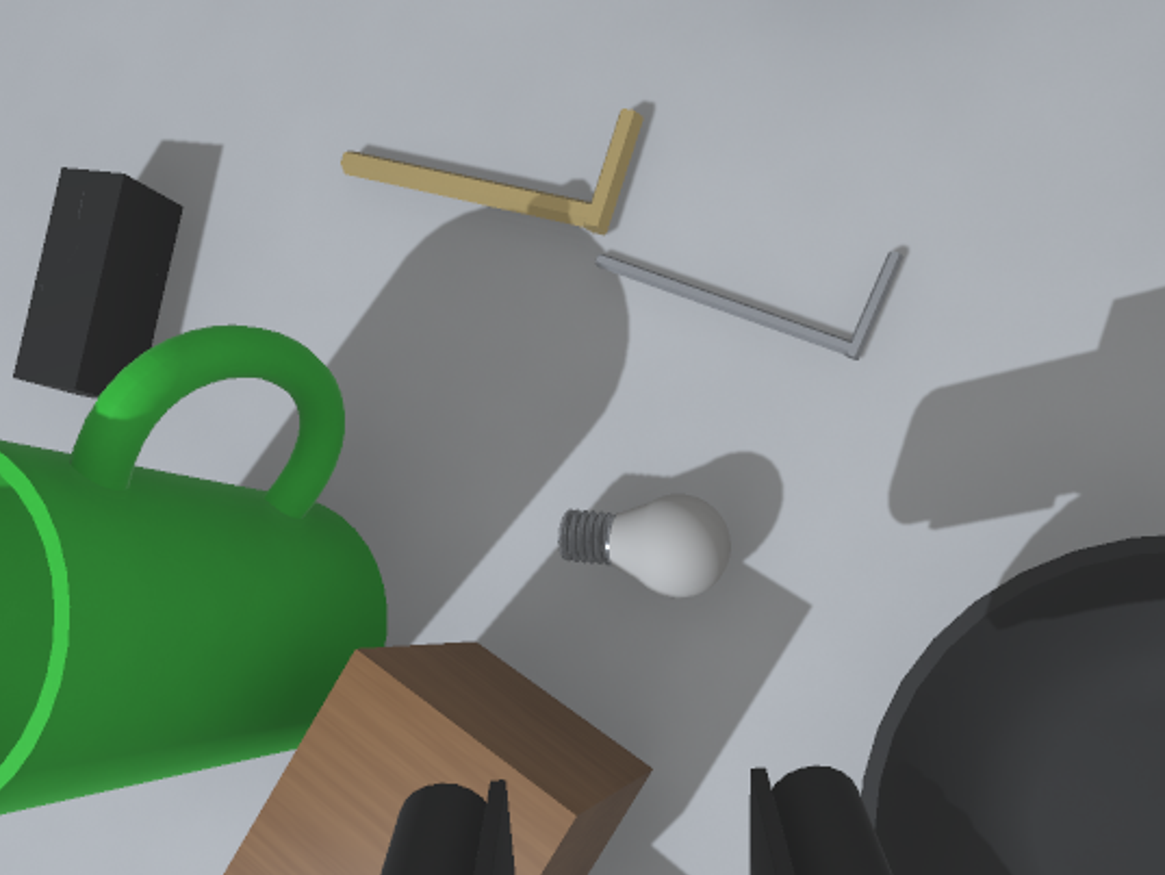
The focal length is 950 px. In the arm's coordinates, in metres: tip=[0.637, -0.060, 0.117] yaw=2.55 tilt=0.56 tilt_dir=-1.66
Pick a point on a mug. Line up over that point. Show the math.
Mug: pixel (142, 593)
Spot straight below the gripper: (737, 754)
Error right in the picture ≈ -0.086 m
Error up in the picture ≈ 0.039 m
Picture right, in the arm's axes = (cos(yaw), sin(yaw)) = (cos(2.55), sin(2.55)) = (-0.830, 0.558)
Picture up, in the arm's axes = (-sin(yaw), cos(yaw)) = (-0.558, -0.830)
Move = error right × picture right + error up × picture up = -0.086 × (-0.830, 0.558) + 0.039 × (-0.558, -0.830) = (0.050, -0.080) m
Target = tip + move = (0.637, -0.060) + (0.050, -0.080) = (0.687, -0.140) m
Length of the move = √(0.050² + (-0.080)²) = 0.094 m
Already lined up (within 0.02 m)? 0.094 ≥ 0.02, so no
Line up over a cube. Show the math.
Cube: pixel (415, 743)
Spot straight below the gripper: (737, 754)
Error right in the picture ≈ -0.050 m
Error up in the picture ≈ 0.010 m
Picture right, in the arm's axes = (cos(yaw), sin(yaw)) = (cos(2.55), sin(2.55)) = (-0.830, 0.558)
Picture up, in the arm's axes = (-sin(yaw), cos(yaw)) = (-0.558, -0.830)
Move = error right × picture right + error up × picture up = -0.050 × (-0.830, 0.558) + 0.010 × (-0.558, -0.830) = (0.036, -0.036) m
Target = tip + move = (0.637, -0.060) + (0.036, -0.036) = (0.673, -0.096) m
Length of the move = √(0.036² + (-0.036)²) = 0.051 m
Already lined up (within 0.02 m)? 0.051 ≥ 0.02, so no
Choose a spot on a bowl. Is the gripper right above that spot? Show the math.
Bowl: pixel (1118, 797)
Spot straight below the gripper: (737, 754)
Error right in the picture ≈ 0.075 m
Error up in the picture ≈ -0.007 m
Picture right, in the arm's axes = (cos(yaw), sin(yaw)) = (cos(2.55), sin(2.55)) = (-0.830, 0.558)
Picture up, in the arm's axes = (-sin(yaw), cos(yaw)) = (-0.558, -0.830)
Move = error right × picture right + error up × picture up = 0.075 × (-0.830, 0.558) + (-0.007) × (-0.558, -0.830) = (-0.058, 0.048) m
Target = tip + move = (0.637, -0.060) + (-0.058, 0.048) = (0.579, -0.012) m
Length of the move = √((-0.058)² + 0.048²) = 0.075 m
Lined up (within 0.02 m)? 0.075 ≥ 0.02, so no
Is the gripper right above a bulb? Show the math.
Bulb: pixel (654, 543)
Spot straight below the gripper: (737, 754)
Error right in the picture ≈ -0.010 m
Error up in the picture ≈ 0.046 m
Picture right, in the arm's axes = (cos(yaw), sin(yaw)) = (cos(2.55), sin(2.55)) = (-0.830, 0.558)
Picture up, in the arm's axes = (-sin(yaw), cos(yaw)) = (-0.558, -0.830)
Move = error right × picture right + error up × picture up = -0.010 × (-0.830, 0.558) + 0.046 × (-0.558, -0.830) = (-0.017, -0.044) m
Target = tip + move = (0.637, -0.060) + (-0.017, -0.044) = (0.620, -0.104) m
Length of the move = √((-0.017)² + (-0.044)²) = 0.047 m
Lined up (within 0.02 m)? 0.047 ≥ 0.02, so no
